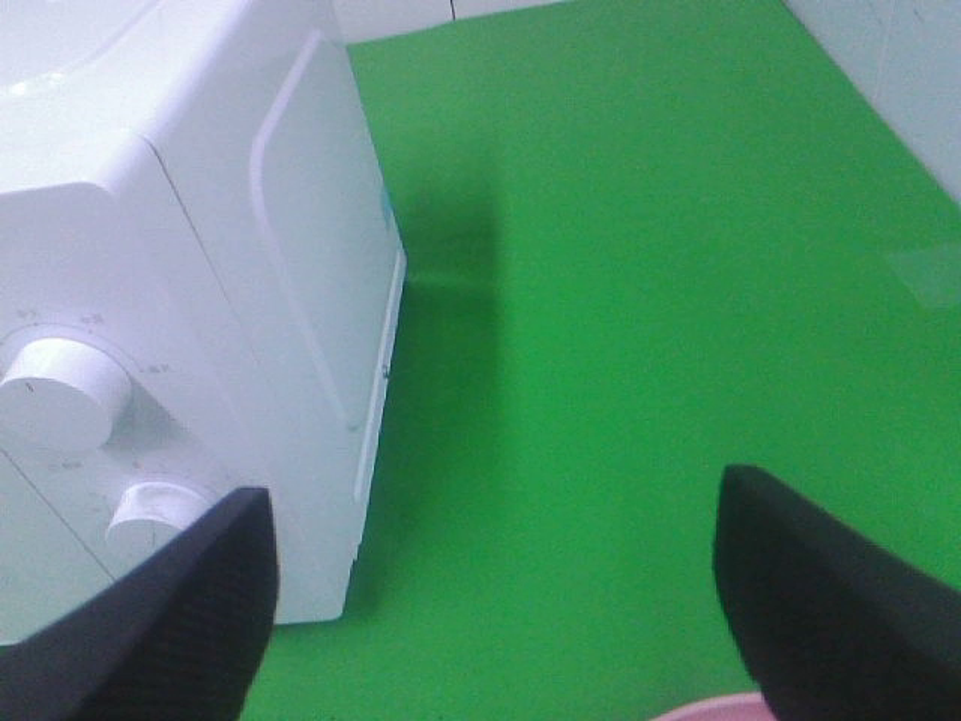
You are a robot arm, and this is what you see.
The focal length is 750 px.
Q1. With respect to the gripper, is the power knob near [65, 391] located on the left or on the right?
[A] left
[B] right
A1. A

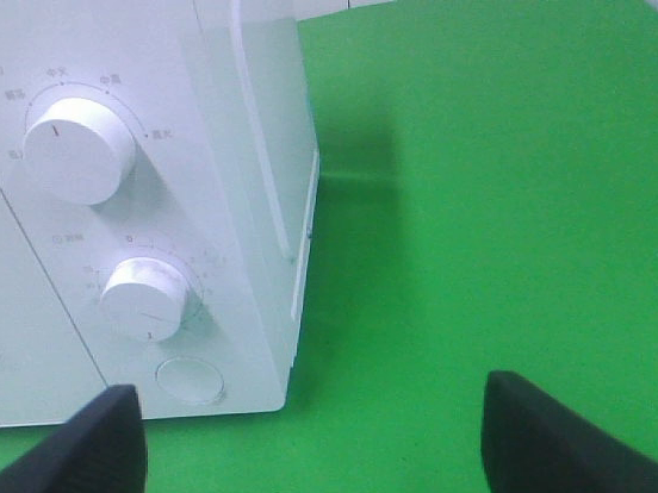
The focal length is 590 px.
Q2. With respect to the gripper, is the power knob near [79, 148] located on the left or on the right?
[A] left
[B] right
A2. A

